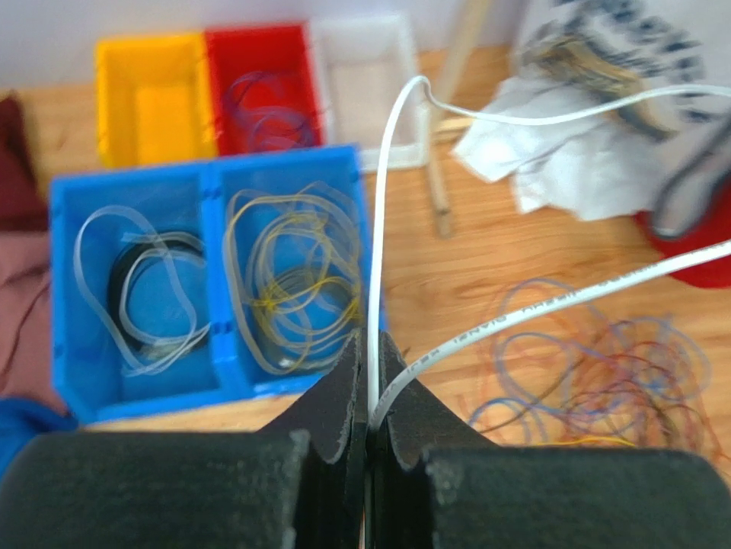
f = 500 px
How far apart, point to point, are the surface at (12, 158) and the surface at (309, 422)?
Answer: 62.4 cm
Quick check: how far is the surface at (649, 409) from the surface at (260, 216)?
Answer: 51.5 cm
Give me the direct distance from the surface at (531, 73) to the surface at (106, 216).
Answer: 50.3 cm
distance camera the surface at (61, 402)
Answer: 50.7 cm
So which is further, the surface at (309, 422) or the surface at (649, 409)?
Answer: The surface at (649, 409)
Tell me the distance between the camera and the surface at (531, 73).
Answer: 57.0 cm
